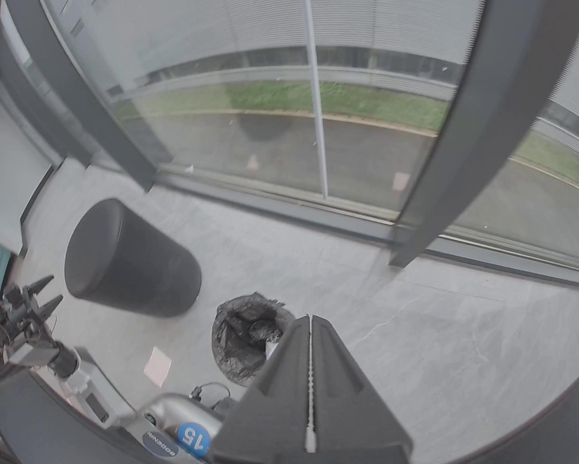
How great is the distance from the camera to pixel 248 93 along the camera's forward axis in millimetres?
484

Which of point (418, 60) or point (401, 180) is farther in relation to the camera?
point (401, 180)

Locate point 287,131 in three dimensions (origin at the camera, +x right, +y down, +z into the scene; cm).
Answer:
(-1.0, -29.4, 56.6)

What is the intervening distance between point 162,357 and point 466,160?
1146mm

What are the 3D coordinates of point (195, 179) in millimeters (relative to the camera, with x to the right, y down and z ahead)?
(-520, -278, 1064)

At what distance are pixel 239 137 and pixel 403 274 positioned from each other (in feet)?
2.56

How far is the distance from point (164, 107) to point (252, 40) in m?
0.50

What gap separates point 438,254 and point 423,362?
40.1 centimetres

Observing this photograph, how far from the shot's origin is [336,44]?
29.6 centimetres

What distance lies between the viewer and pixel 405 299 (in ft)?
2.18

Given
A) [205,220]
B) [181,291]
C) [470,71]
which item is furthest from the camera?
[205,220]

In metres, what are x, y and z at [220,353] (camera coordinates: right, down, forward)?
(-0.186, 0.322, 0.496)

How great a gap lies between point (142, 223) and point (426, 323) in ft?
3.28

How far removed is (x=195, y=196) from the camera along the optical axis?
42.28 inches

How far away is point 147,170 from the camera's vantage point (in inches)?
43.78

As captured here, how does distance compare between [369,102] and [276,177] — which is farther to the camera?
[276,177]

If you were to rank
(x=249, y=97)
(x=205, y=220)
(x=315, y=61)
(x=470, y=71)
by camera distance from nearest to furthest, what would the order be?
(x=470, y=71), (x=315, y=61), (x=249, y=97), (x=205, y=220)

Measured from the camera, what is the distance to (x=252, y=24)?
305 millimetres

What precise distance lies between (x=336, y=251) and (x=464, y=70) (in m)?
0.69

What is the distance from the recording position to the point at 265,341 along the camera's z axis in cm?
59.3

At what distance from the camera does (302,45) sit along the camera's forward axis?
32.0 centimetres

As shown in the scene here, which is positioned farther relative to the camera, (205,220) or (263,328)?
(205,220)

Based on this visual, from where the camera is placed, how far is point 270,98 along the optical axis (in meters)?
0.48
